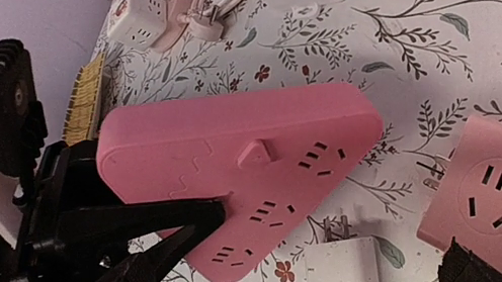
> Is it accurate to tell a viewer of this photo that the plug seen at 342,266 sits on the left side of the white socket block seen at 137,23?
No.
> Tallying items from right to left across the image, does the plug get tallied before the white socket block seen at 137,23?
Yes.
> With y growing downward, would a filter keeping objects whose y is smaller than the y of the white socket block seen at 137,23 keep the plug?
No.
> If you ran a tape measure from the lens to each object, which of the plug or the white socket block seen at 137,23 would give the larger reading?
The white socket block.
